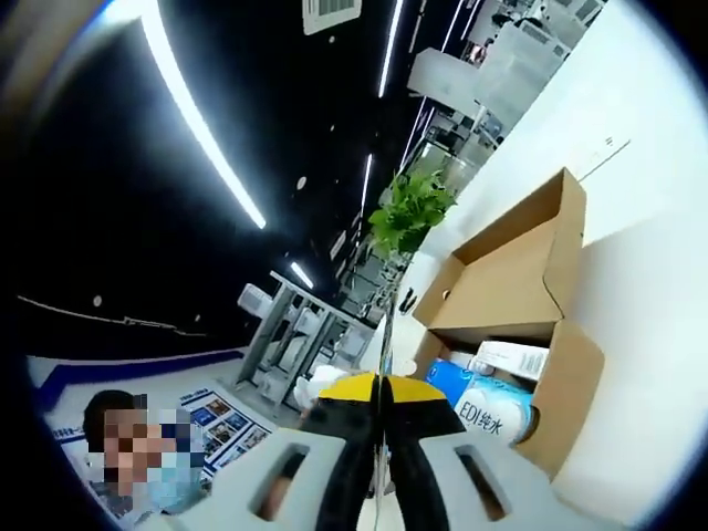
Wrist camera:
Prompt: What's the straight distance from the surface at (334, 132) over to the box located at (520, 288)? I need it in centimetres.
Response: 361.5

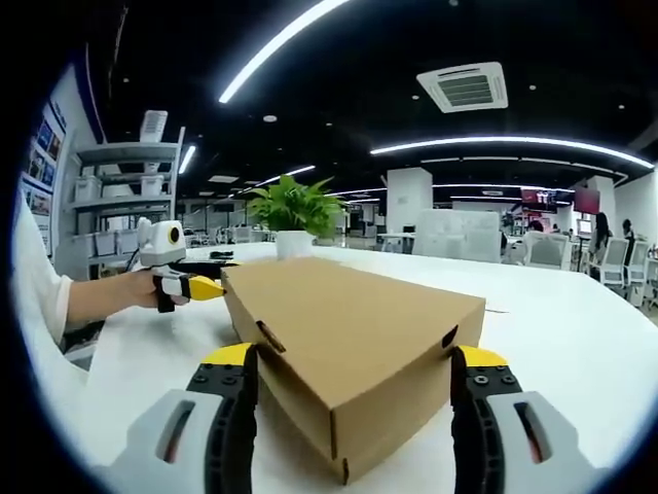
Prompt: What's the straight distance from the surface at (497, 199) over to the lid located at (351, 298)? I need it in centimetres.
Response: 607.0

